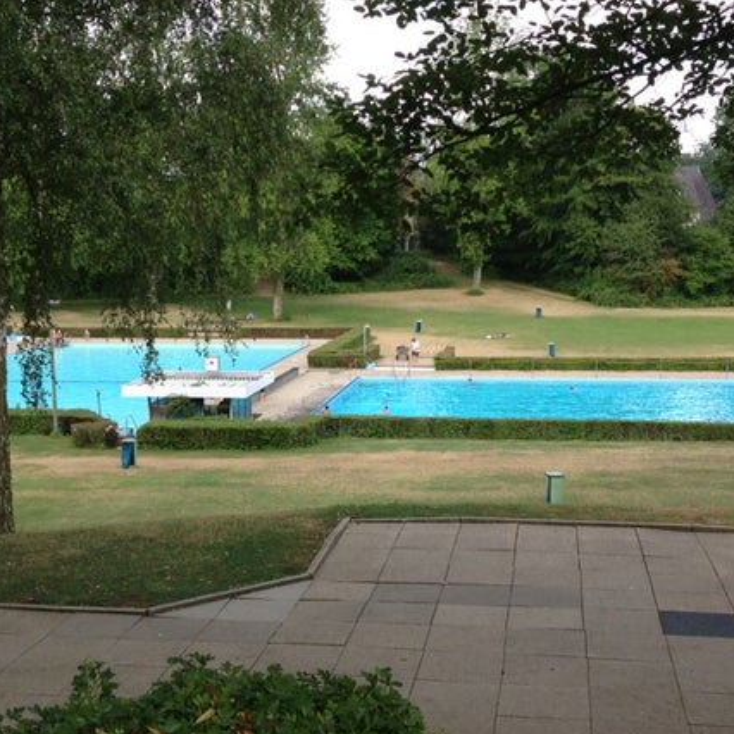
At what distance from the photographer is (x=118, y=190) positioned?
30.9 ft

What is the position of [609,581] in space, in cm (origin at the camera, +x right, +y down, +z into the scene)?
(214, 189, 874)

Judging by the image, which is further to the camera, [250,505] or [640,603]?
[250,505]

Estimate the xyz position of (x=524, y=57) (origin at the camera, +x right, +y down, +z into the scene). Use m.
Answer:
(1.07, -2.10, 6.64)

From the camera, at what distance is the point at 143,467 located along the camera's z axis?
2094cm

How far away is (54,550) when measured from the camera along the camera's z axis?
10100 mm

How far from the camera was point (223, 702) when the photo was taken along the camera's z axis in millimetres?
3548

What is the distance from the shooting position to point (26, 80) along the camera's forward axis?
345 inches

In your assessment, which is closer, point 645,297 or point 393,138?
point 393,138

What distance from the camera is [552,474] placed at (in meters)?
14.2

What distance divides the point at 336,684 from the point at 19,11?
7231 mm

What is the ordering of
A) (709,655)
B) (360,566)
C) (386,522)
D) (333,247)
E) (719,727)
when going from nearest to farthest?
1. (719,727)
2. (709,655)
3. (360,566)
4. (386,522)
5. (333,247)

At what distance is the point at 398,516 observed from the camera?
37.1ft

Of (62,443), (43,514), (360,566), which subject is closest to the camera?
(360,566)

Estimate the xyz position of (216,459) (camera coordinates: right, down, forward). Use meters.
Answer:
(-3.44, 2.10, 22.28)

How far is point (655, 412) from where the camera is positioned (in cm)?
2991

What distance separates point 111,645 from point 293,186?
4732mm

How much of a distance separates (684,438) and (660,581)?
15968 millimetres

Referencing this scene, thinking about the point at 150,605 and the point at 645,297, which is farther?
the point at 645,297

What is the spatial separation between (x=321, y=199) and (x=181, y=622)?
357 cm

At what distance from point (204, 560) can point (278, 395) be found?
872 inches

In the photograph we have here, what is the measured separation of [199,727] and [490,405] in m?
28.1

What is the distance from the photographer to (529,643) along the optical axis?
7.30 metres
